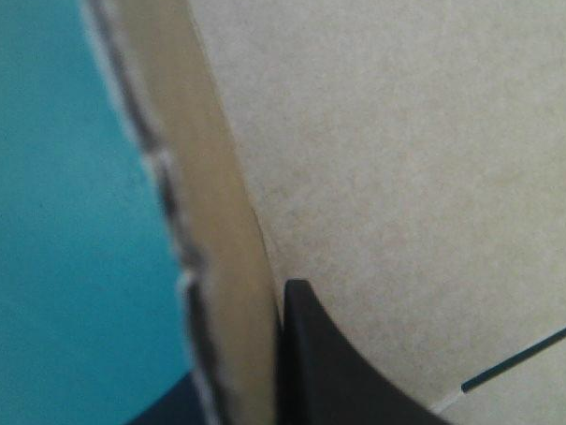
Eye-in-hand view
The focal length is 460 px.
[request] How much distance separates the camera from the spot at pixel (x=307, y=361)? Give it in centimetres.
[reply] roughly 8.1 centimetres
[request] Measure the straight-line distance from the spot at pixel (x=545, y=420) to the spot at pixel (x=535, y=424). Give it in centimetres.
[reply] roughly 0.5 centimetres
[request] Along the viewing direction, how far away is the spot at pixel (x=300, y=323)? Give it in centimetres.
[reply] roughly 9.4 centimetres
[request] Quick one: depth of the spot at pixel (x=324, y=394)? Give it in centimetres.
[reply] roughly 7.0 centimetres
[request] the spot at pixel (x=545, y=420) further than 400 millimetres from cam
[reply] nope
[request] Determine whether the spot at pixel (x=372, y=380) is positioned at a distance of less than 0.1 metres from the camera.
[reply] yep
